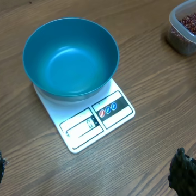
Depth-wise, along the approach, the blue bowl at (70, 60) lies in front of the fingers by 30.0 centimetres.
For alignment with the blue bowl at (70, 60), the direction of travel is left.
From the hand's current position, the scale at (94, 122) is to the right.
